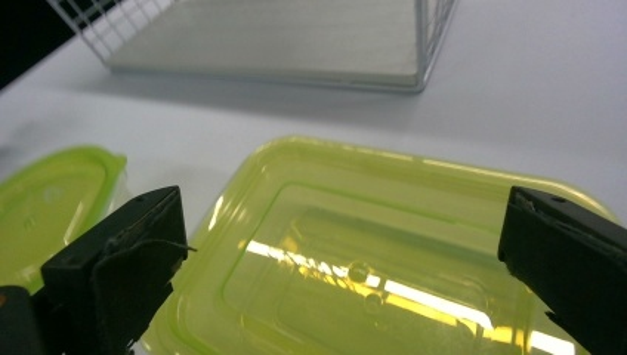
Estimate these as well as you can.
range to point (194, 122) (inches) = 11.5
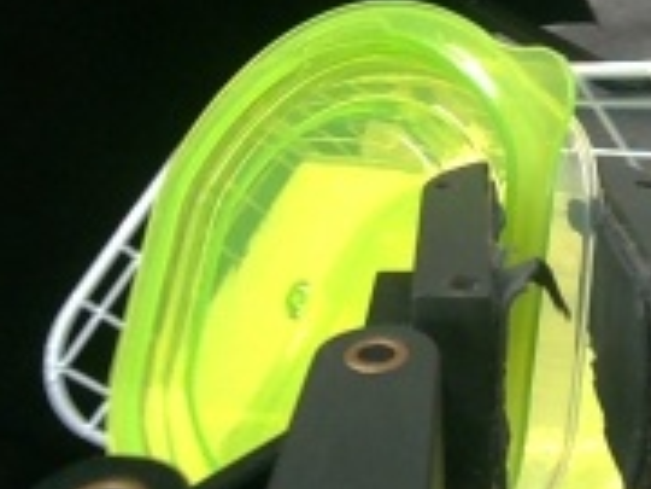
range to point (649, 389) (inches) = 3.1
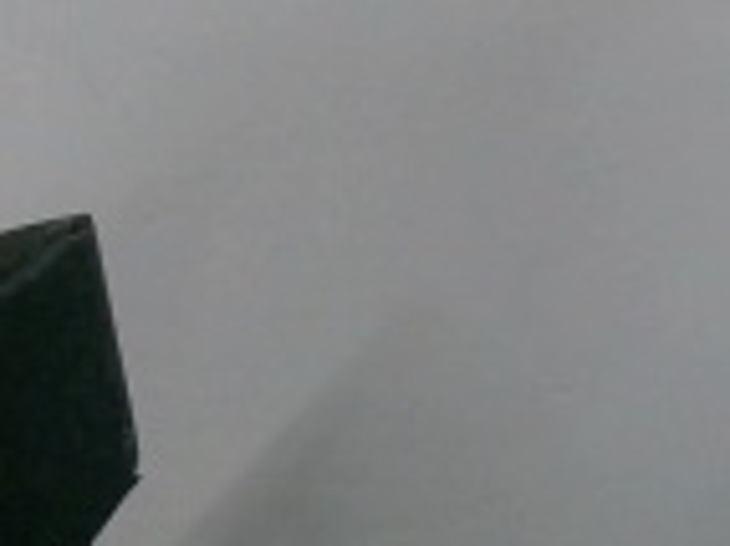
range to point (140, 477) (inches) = 4.8
